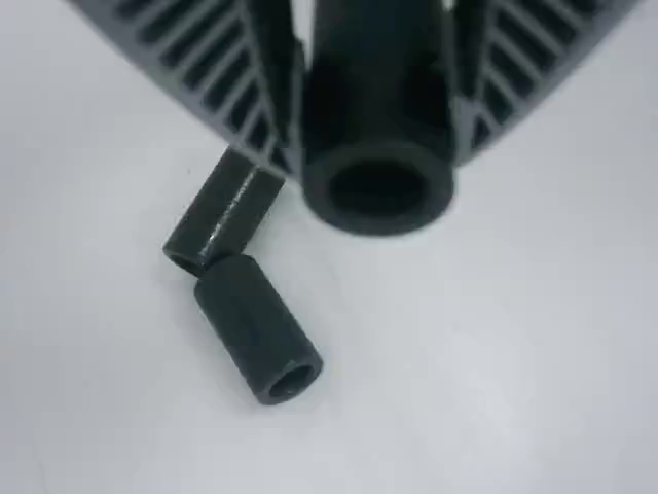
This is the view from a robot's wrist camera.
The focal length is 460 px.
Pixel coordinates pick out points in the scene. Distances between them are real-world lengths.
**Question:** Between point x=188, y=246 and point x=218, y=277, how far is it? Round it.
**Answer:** 2 centimetres

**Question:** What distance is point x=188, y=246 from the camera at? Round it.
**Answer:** 20 centimetres

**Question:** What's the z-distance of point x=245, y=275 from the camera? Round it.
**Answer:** 20 centimetres

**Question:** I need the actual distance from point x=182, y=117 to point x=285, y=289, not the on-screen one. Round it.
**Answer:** 9 centimetres

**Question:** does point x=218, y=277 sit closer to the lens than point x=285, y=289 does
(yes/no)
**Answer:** yes

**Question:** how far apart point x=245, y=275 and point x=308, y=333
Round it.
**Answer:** 6 centimetres

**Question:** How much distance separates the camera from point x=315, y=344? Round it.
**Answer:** 24 centimetres

